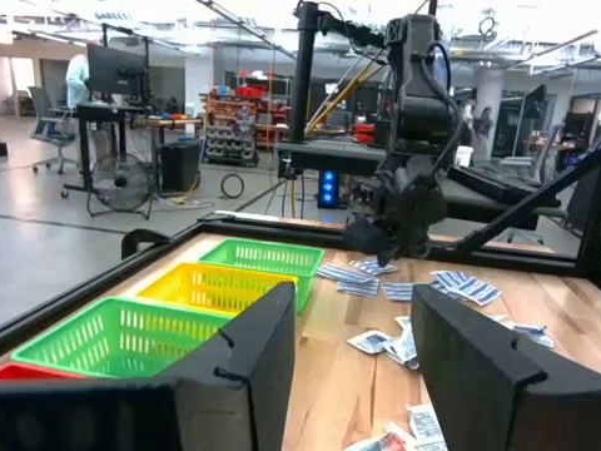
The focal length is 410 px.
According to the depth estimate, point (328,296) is 55 cm from the camera.
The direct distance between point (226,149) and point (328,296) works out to 469 cm.
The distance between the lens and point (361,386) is 37 cm.
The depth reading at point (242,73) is 508 cm.
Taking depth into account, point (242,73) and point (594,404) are 544 cm apart.
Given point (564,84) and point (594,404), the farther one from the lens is point (564,84).
